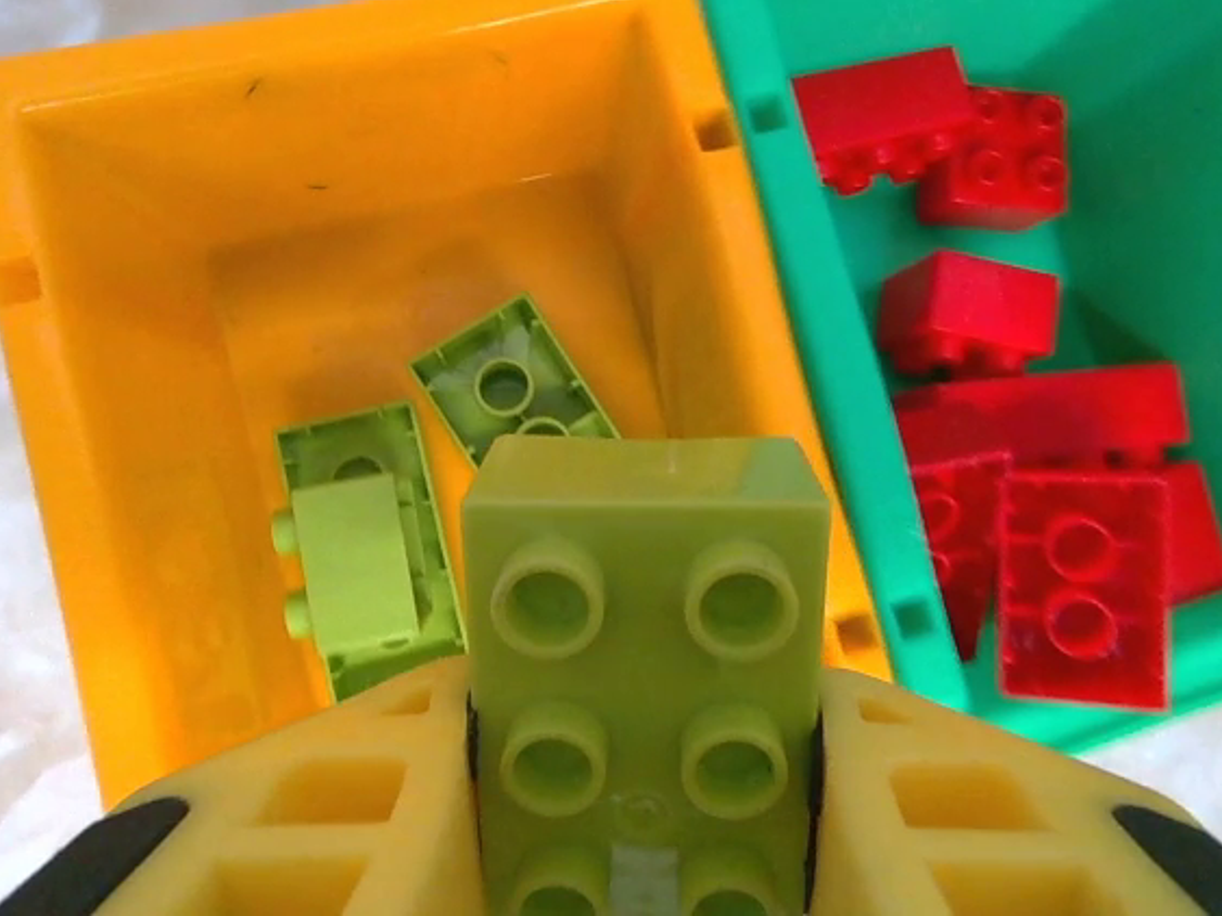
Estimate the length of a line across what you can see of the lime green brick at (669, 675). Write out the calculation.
True size ≈ 3.0 cm
Opposite edges: (469, 675), (821, 675)
Apparent size = 821 - 469 = 352 px
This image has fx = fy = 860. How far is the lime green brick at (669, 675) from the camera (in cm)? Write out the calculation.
Distance = focal length × true size / apparent size = 860 × 3.0 / 352 = 7.3 cm
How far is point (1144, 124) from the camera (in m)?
0.20
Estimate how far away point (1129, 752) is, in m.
0.23
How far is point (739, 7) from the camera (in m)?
0.15
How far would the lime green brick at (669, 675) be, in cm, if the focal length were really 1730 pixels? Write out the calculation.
Distance = focal length × true size / apparent size = 1730 × 3.0 / 352 = 14.7 cm
